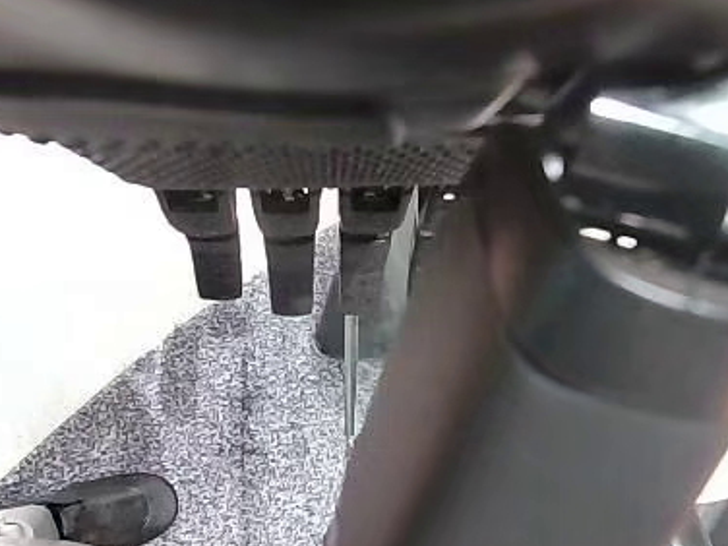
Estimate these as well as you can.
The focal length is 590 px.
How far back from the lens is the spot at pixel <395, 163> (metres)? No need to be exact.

0.08m

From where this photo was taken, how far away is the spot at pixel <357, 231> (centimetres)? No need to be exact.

15cm

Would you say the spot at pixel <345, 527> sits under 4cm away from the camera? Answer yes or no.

No

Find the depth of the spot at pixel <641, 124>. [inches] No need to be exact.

2in

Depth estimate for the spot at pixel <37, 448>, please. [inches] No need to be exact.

20in

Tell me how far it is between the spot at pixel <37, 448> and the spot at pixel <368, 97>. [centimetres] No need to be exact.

58cm

